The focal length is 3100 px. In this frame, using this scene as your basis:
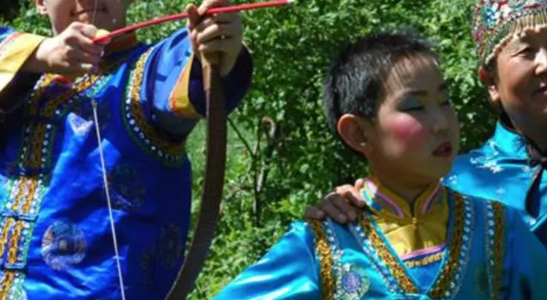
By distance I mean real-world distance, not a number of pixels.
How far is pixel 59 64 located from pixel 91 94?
1.05 feet

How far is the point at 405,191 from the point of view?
6.25 meters

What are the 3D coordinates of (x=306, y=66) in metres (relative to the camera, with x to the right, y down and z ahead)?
(0.14, -0.34, 12.58)

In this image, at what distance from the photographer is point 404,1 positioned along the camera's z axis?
499 inches

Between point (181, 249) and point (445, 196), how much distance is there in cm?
69

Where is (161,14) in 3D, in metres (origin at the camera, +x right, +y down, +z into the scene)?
(-0.47, -0.58, 13.19)

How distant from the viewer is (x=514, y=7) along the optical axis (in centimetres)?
719

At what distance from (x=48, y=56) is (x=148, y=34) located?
6392 mm

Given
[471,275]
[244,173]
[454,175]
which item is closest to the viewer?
[471,275]

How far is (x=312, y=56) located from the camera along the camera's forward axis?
498 inches

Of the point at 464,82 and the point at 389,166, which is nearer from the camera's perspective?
the point at 389,166

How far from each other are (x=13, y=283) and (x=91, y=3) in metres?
0.67

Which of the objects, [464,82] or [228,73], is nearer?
[228,73]

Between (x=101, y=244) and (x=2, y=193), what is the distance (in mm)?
284

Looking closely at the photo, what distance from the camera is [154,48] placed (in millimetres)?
6723

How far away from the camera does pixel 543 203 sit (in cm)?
706

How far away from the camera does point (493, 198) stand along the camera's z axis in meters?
7.08

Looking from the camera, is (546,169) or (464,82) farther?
(464,82)

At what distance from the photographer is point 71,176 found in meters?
6.51

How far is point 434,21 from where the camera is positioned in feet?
39.9

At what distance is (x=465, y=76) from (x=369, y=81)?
215 inches

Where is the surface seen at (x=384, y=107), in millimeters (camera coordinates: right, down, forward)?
(222, -84, 6198)

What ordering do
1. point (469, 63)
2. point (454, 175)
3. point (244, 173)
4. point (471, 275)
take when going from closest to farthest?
point (471, 275) < point (454, 175) < point (469, 63) < point (244, 173)
